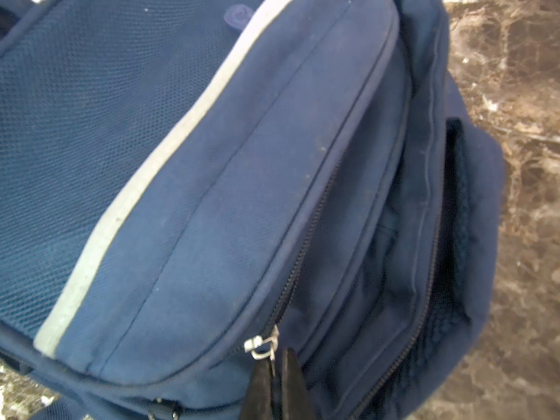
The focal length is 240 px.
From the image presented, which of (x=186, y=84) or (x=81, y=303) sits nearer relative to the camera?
(x=81, y=303)

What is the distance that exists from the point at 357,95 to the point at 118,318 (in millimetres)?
120

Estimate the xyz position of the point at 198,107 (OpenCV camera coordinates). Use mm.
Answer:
(-32, -37, 91)

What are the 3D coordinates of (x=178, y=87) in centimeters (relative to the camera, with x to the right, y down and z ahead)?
(-4.3, -4.9, 9.9)

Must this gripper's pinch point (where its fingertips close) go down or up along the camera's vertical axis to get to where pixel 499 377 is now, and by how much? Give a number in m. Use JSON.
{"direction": "down", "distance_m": 0.042}

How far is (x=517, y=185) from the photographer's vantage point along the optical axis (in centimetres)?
16.0

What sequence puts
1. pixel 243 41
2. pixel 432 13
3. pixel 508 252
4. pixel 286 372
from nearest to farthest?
pixel 286 372, pixel 243 41, pixel 432 13, pixel 508 252

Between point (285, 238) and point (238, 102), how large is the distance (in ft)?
0.175

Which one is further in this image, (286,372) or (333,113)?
(333,113)

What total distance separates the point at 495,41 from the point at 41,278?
0.983 feet

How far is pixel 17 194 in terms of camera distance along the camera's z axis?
82mm

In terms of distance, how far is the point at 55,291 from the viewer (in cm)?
7.8

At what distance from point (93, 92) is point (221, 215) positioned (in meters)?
0.073

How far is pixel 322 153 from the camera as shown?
94mm

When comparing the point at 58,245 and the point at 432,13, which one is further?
the point at 432,13

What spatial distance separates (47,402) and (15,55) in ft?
0.763

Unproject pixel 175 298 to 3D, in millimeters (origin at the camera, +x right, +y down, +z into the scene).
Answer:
(-36, 29, 80)

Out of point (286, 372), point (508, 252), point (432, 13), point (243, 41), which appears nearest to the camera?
point (286, 372)

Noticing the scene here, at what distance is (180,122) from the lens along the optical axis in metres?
0.089

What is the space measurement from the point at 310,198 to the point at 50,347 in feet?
0.329

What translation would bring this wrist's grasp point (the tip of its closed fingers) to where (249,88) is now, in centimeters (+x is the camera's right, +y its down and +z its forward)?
(-0.9, -9.6, 0.0)

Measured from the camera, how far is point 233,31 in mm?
108

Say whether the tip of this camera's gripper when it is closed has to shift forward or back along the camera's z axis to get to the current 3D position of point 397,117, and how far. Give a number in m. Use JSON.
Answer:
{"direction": "forward", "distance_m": 0.024}

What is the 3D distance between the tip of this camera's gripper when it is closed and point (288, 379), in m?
0.024

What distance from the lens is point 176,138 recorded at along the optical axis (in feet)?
0.288

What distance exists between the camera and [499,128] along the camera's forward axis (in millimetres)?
169

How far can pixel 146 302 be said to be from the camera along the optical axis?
79 mm
